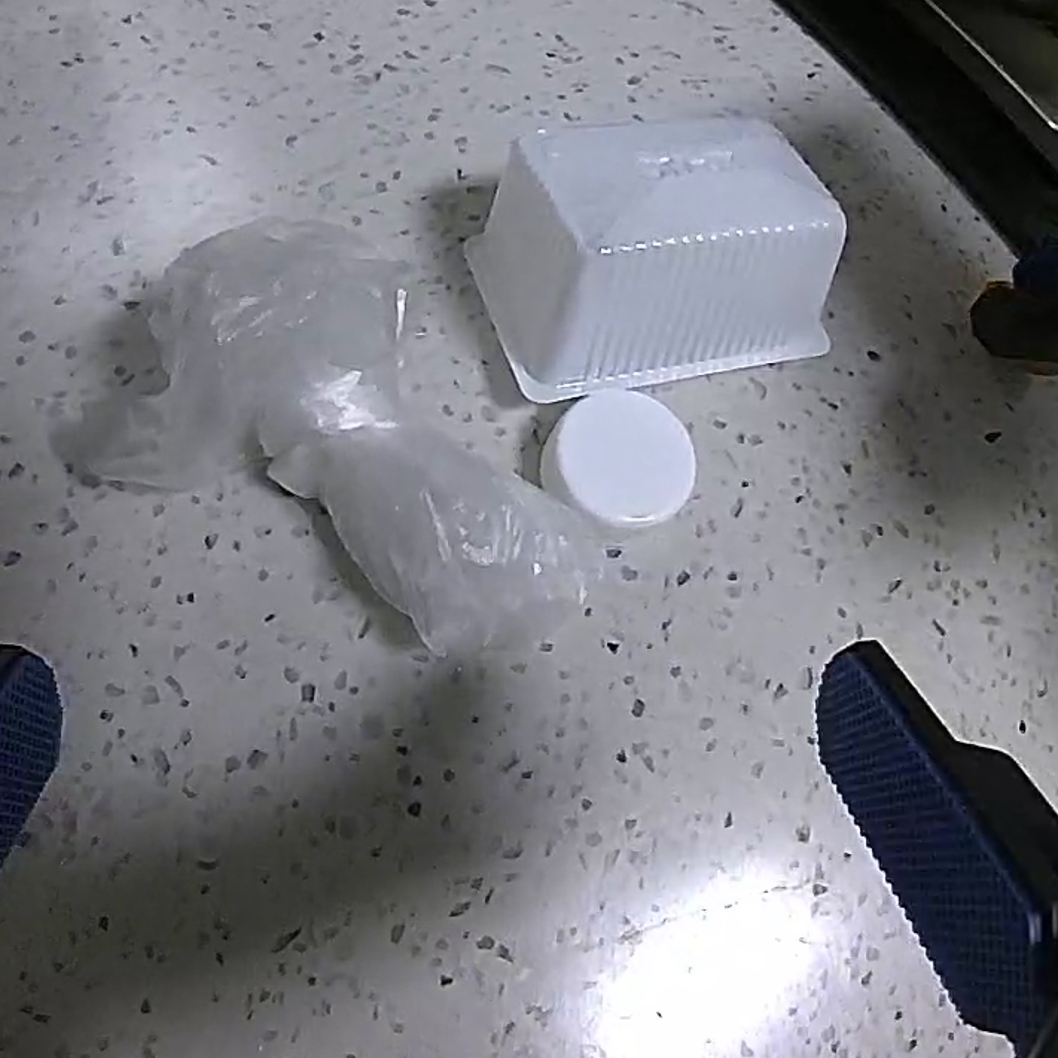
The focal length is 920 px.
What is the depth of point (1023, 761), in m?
0.18
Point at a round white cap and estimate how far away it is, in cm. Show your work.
Pixel: (616, 453)
Endpoints: (560, 420), (688, 496)
Size in the image = √((688 − 560)² + (496 − 420)²) = 149 px
True size ≈ 3.2 cm
Depth = focal length × true size ÷ size in the image = 920 × 3.2 ÷ 149 = 19.8 cm
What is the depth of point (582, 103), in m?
0.25
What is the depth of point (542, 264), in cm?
18.1
